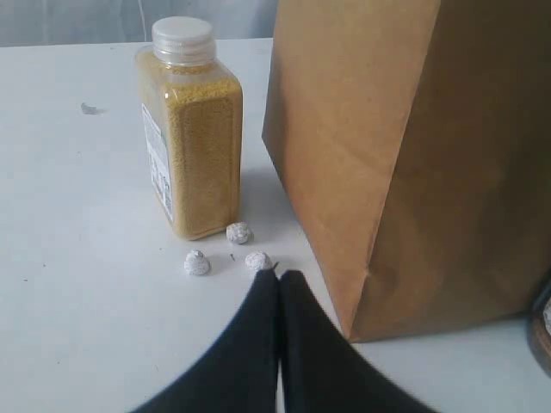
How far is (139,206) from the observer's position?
0.36 m

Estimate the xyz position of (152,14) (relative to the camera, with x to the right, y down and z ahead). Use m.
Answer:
(-0.197, -0.280, 0.691)

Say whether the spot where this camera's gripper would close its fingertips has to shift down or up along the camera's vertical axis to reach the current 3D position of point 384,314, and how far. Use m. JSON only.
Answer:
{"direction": "down", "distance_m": 0.046}

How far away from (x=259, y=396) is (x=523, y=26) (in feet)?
0.55

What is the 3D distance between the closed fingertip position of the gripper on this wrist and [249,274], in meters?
0.20

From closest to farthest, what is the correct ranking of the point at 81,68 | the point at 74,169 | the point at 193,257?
the point at 193,257 → the point at 74,169 → the point at 81,68

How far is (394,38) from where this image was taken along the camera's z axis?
18.2 centimetres

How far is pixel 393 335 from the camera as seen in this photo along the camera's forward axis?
27.7 centimetres

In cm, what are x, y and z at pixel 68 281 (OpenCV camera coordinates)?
(-14.1, 6.5, 29.3)

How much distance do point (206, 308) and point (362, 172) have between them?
14.1cm

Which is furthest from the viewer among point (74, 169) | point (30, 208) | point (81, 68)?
point (81, 68)

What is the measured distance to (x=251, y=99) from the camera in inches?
21.33

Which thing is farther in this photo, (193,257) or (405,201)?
(193,257)

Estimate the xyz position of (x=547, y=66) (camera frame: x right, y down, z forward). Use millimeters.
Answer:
(111, -49, 174)

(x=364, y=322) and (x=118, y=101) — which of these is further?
(x=118, y=101)

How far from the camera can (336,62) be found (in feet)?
0.77

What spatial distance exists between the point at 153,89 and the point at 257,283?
0.21 meters

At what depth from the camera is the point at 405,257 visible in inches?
9.17

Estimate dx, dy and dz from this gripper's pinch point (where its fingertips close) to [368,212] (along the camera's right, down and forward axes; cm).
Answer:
(4.8, -1.8, 10.5)

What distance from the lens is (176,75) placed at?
10.59 inches

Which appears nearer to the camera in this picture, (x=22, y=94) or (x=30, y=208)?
(x=30, y=208)

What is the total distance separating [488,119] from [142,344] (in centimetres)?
22.6

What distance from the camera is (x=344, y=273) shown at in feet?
0.87

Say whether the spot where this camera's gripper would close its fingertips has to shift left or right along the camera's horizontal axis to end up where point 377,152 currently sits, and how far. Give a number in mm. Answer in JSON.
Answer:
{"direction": "right", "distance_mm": 49}

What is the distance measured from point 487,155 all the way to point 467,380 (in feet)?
0.48

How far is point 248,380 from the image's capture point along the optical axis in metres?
0.07

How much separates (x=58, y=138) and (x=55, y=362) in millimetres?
258
